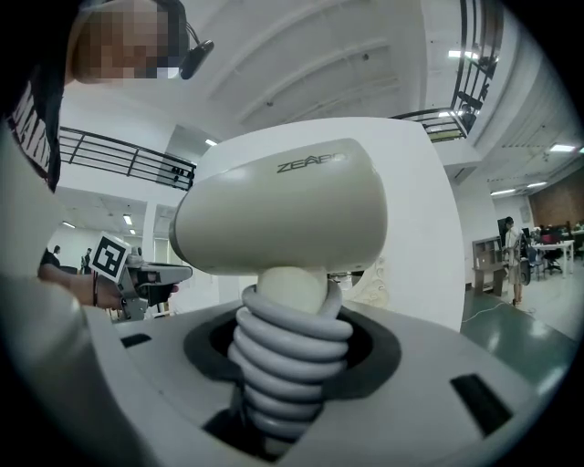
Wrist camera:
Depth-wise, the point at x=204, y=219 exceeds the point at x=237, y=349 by 2.2 cm.
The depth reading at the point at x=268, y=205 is 6.9 cm.
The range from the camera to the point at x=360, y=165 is 6.2 cm.
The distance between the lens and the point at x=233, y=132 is 382.8 cm.
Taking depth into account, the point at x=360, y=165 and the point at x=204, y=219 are 9.6 cm apart.
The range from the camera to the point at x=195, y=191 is 9.3 cm.
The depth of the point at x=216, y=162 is 213.1 cm.
